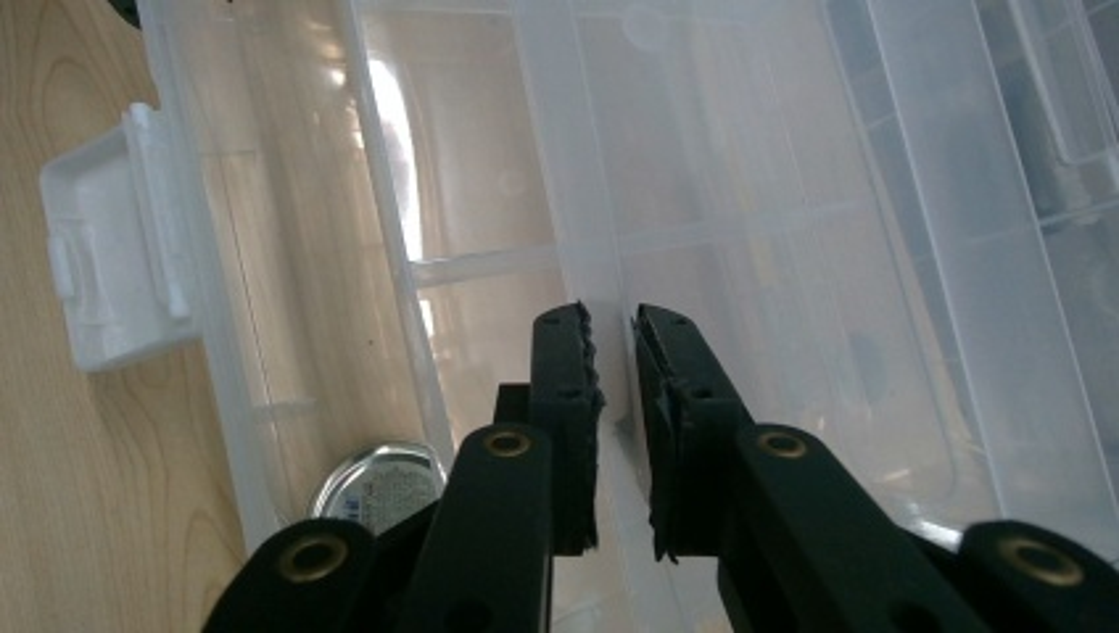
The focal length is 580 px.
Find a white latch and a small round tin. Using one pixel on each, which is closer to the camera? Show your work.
White latch: at (122, 270), depth ≈ 18.0 cm
Small round tin: at (383, 486), depth ≈ 23.1 cm
Compare the depths: 18.0 < 23.1
Closer to the camera: white latch
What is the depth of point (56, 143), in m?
0.232
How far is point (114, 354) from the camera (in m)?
0.176
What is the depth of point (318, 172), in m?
0.269
